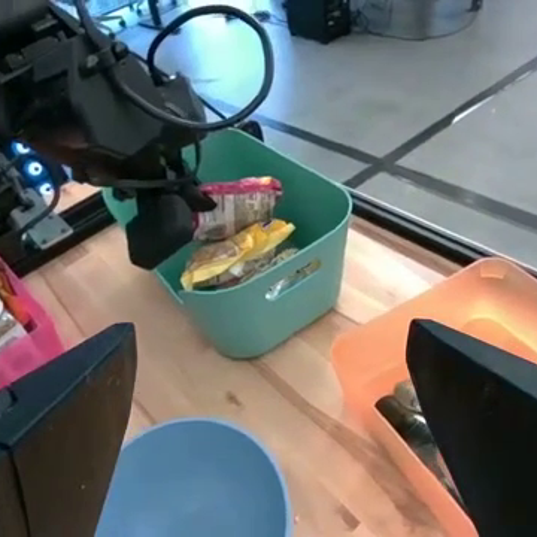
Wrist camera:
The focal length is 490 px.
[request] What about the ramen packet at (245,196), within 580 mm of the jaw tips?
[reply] Yep
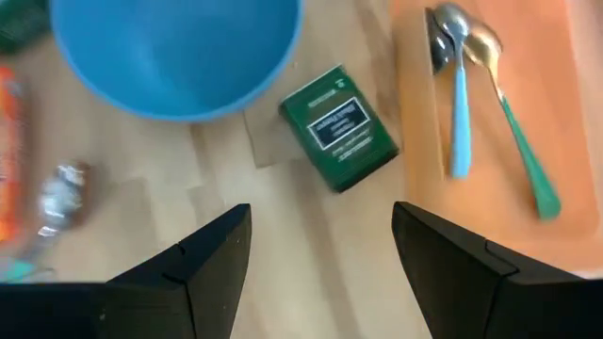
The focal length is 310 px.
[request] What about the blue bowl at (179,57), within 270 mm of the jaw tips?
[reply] Yep
